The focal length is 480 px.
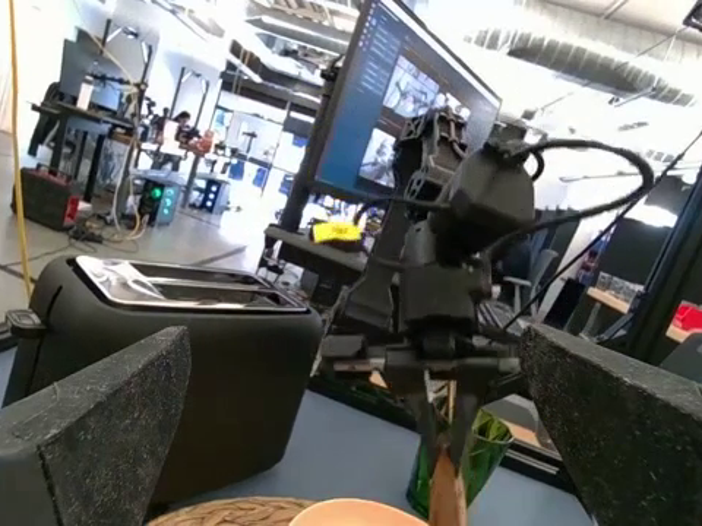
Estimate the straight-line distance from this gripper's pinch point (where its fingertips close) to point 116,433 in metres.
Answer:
0.055

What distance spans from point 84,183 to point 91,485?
4156mm

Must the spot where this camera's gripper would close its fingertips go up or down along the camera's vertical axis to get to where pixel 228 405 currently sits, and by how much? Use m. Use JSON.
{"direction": "down", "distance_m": 0.098}

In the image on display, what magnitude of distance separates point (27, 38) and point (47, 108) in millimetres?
1662

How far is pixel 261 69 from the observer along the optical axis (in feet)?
15.704

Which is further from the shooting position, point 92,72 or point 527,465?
point 92,72

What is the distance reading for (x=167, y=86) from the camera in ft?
15.369

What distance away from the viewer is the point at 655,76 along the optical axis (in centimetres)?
378.8

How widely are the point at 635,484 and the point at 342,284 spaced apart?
94.6 centimetres

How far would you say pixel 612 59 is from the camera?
3.797 metres

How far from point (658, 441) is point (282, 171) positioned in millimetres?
4817

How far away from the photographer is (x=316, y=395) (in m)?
0.679

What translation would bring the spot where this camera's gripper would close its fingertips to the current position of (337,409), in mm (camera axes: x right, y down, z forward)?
(-22, 186, 553)

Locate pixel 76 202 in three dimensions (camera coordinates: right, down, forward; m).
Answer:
(-2.068, -0.458, 3.405)

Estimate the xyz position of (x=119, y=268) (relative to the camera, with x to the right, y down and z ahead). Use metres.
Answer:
(-0.187, 0.004, 0.367)

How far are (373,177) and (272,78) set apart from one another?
4.168 metres

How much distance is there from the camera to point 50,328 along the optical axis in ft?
1.018

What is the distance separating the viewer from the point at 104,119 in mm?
3434

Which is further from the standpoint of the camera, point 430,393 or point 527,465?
point 527,465

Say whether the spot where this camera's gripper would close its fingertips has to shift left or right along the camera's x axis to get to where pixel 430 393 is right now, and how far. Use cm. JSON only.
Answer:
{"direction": "right", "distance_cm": 5.6}

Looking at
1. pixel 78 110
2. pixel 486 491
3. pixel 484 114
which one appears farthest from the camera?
pixel 78 110

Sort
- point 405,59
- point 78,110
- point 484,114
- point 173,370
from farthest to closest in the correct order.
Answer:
1. point 78,110
2. point 484,114
3. point 405,59
4. point 173,370

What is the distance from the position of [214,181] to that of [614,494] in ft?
16.057

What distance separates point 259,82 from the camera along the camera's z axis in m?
4.762

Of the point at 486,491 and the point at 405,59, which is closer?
the point at 486,491

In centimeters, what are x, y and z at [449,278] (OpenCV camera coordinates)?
(6.6, 1.0, 32.6)

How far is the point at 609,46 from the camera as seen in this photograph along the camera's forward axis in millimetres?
3763
